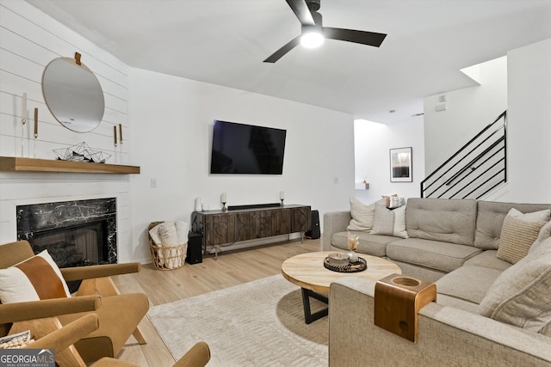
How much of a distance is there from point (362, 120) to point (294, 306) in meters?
6.90

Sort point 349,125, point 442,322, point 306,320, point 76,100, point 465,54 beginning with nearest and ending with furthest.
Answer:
point 442,322, point 306,320, point 76,100, point 465,54, point 349,125

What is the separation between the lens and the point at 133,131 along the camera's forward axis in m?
3.70

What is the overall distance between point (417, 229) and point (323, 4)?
2.49 metres

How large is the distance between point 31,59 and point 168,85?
1692 millimetres

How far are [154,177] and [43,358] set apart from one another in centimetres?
296

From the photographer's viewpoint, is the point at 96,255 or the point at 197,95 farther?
the point at 197,95

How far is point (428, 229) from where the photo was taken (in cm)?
301

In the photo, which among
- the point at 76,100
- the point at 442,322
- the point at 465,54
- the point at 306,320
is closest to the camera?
the point at 442,322

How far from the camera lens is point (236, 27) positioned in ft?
9.21

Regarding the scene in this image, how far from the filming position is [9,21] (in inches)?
88.6

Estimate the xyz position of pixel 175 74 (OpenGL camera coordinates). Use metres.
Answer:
(-1.43, 1.56, -3.95)

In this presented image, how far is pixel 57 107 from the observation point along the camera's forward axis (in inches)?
105

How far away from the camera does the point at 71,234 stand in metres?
2.88

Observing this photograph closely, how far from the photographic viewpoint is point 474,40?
3.19m

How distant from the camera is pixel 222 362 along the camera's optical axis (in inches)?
67.9

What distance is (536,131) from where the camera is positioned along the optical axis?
330 cm

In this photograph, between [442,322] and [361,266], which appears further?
[361,266]

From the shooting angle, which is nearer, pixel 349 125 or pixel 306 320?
pixel 306 320

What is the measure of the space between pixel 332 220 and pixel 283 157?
78.6 inches

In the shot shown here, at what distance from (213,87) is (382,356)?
4242mm

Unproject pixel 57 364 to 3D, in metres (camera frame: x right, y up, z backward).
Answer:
(-0.95, -0.79, -1.21)

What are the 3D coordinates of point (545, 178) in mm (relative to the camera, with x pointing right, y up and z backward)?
(3148, 60, -3240)
